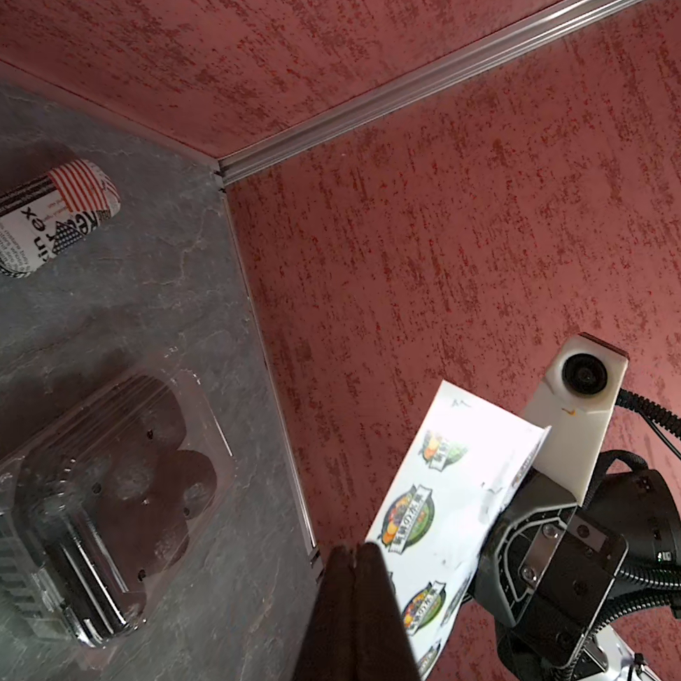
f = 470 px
Query: Along the tool's pointing axis, how far past the tip is the sticker sheet near <474, 448> (m)? Number only.
Result: 0.058
Query: In the left-right direction, how far is the sticker sheet near <474, 448> from the fingers (m)? Number only. Use signs: + is left.
Result: -0.040
